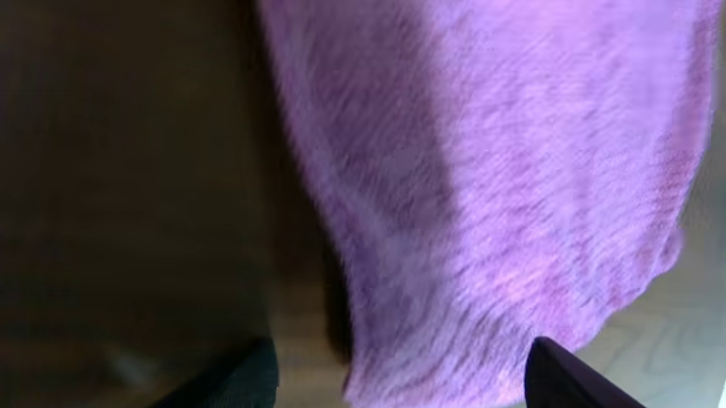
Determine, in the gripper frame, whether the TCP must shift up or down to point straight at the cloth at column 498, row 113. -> up
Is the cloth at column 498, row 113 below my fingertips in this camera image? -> no
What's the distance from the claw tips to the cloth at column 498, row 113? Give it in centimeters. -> 9cm
